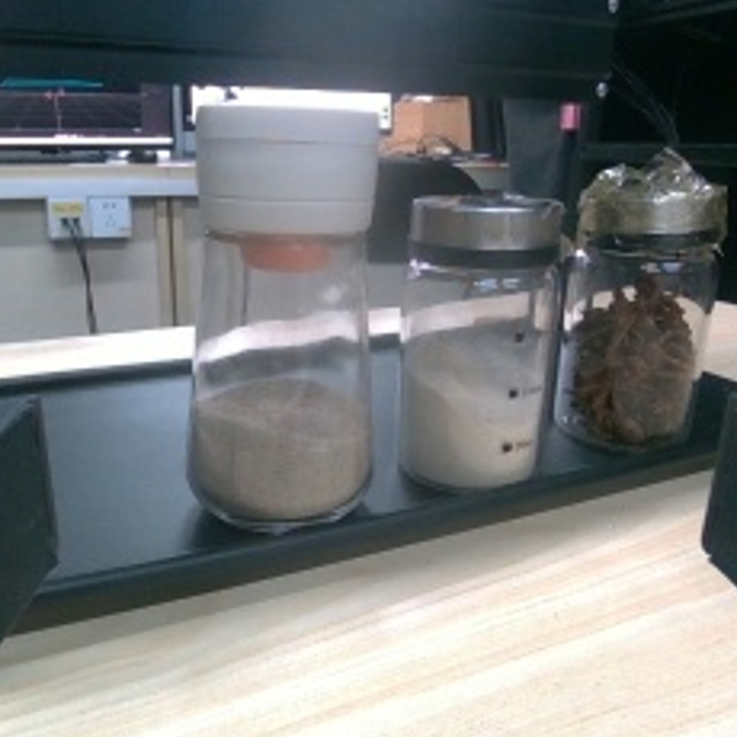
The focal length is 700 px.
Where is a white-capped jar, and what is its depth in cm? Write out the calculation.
Location: (280, 322)
Endpoints: (277, 533), (286, 107)
Size in the image = √((286 − 277)² + (533 − 107)²) = 426 px
Physical size ≈ 13.8 cm
Distance = focal length × physical size ÷ size in the image = 700 × 13.8 ÷ 426 = 22.7 cm
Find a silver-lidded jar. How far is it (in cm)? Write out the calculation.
Location: (475, 341)
Endpoints: (401, 340), (554, 344)
Size in the image = √((554 − 401)² + (344 − 340)²) = 153 px
Physical size ≈ 6.2 cm
Distance = focal length × physical size ÷ size in the image = 700 × 6.2 ÷ 153 = 28.4 cm
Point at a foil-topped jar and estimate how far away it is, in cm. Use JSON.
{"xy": [639, 322], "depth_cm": 32.4}
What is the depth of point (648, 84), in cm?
161.4
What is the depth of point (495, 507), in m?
0.268
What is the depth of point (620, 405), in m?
0.333
